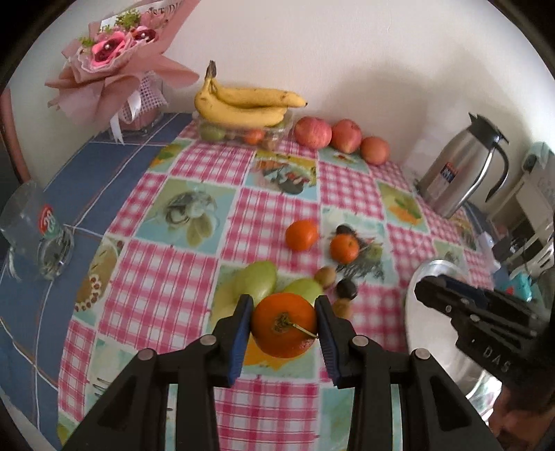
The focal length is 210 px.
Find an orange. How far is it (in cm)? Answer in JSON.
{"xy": [276, 339], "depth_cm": 9.9}
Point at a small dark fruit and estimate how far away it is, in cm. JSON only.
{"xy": [346, 288], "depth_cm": 23.2}
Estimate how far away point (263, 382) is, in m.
0.175
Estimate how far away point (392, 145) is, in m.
0.462
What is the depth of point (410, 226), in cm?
35.1
